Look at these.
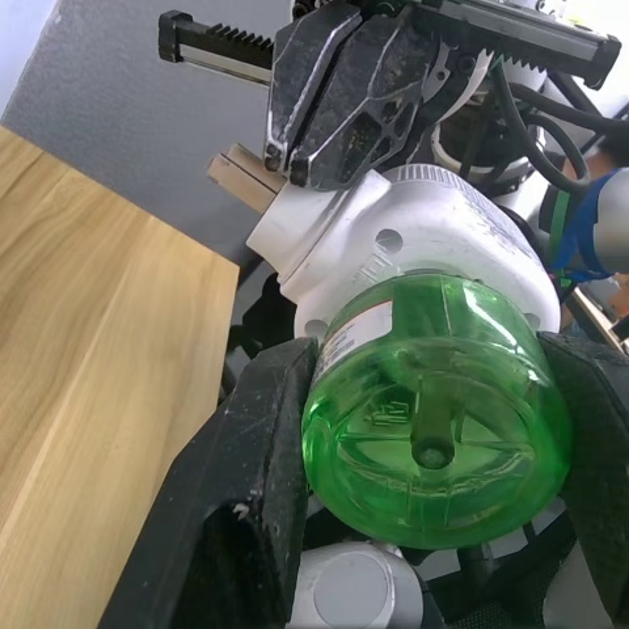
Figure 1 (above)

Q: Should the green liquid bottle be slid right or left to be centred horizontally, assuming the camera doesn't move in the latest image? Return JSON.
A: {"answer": "left"}
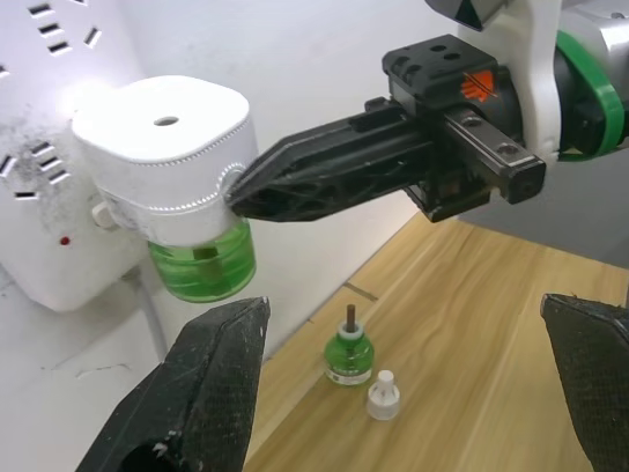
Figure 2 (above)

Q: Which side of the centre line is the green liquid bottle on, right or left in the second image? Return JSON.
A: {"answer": "left"}
